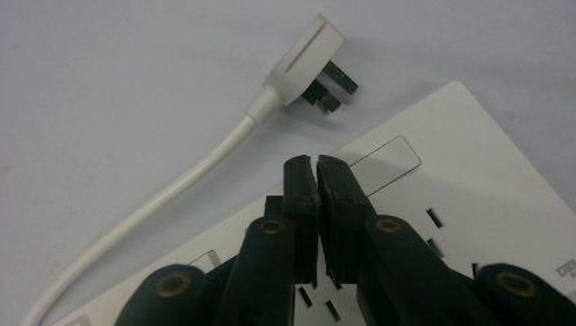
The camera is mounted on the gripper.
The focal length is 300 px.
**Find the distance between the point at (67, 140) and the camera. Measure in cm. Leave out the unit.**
16.6

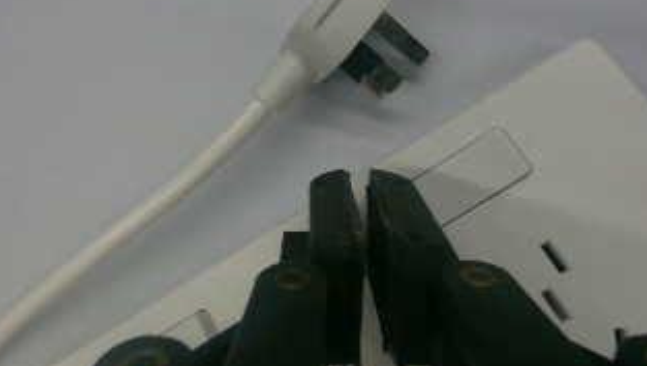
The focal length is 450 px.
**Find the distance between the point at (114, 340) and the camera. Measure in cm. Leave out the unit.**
9.9

